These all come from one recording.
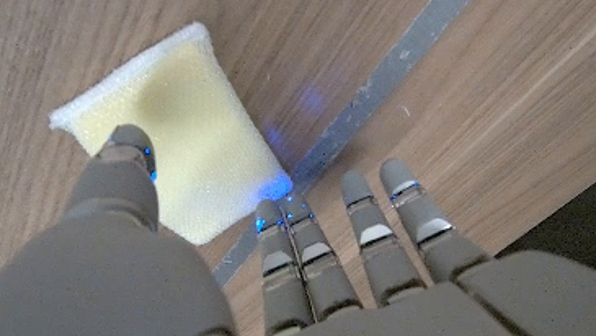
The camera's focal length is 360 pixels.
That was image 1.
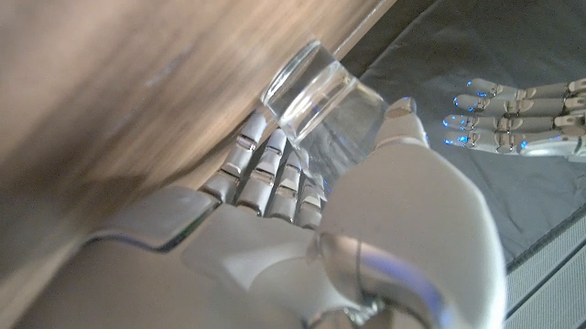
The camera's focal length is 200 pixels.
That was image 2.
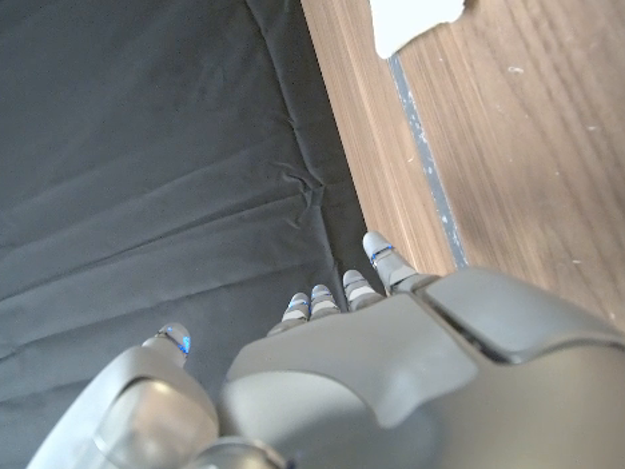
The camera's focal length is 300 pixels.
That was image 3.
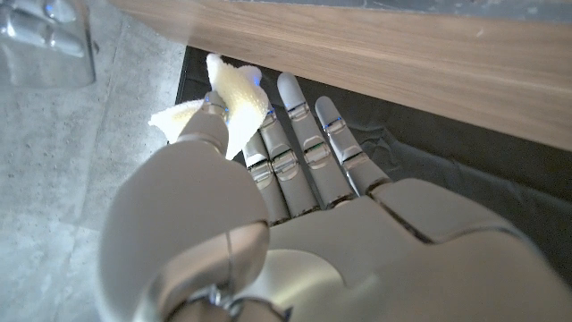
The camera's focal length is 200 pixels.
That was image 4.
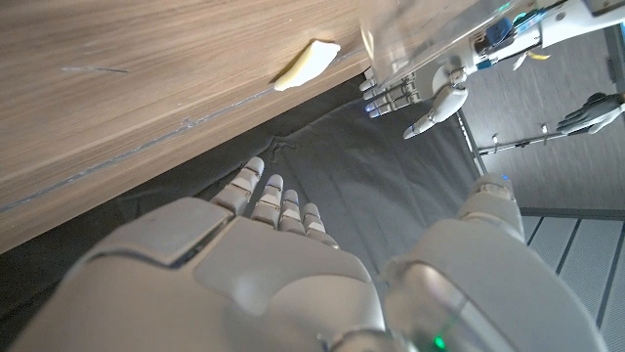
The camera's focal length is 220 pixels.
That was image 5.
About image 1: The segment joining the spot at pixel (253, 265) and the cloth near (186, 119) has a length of 13 centimeters.
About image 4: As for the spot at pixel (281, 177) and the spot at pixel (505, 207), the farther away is the spot at pixel (505, 207).
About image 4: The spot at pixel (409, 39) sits 22 centimeters from the camera.
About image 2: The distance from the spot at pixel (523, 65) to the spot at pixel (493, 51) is 8 centimeters.
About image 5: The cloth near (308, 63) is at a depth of 33 centimeters.
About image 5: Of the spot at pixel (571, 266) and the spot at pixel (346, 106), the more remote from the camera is the spot at pixel (571, 266).
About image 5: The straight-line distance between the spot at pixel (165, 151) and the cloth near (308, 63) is 29 centimeters.
